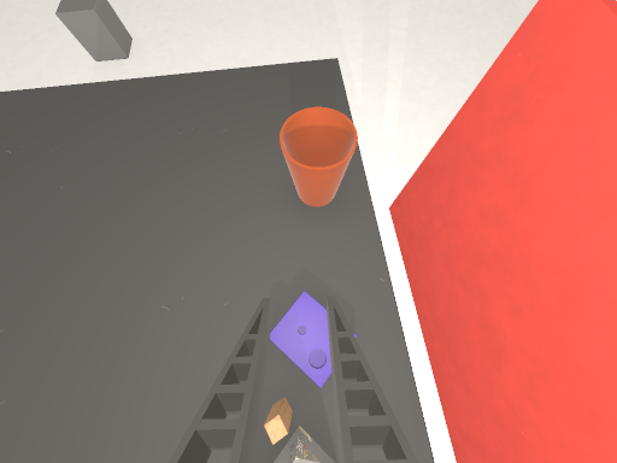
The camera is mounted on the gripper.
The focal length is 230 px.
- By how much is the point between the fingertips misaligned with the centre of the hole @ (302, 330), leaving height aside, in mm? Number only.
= 23
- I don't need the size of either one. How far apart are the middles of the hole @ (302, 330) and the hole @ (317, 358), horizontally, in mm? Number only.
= 35
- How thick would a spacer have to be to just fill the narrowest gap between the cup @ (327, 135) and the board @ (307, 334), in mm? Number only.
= 120
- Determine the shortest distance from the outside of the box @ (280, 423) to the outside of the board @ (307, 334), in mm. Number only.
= 34
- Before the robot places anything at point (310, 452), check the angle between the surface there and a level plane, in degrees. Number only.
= 90
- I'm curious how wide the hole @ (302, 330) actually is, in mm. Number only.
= 10
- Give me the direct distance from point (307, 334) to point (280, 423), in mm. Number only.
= 85
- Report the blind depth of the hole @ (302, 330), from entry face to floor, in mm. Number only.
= 10
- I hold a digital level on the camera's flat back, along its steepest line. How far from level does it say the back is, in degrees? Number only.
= 20
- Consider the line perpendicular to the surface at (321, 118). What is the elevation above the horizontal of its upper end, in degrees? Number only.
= 7
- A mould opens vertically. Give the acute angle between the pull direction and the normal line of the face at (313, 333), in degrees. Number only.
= 0
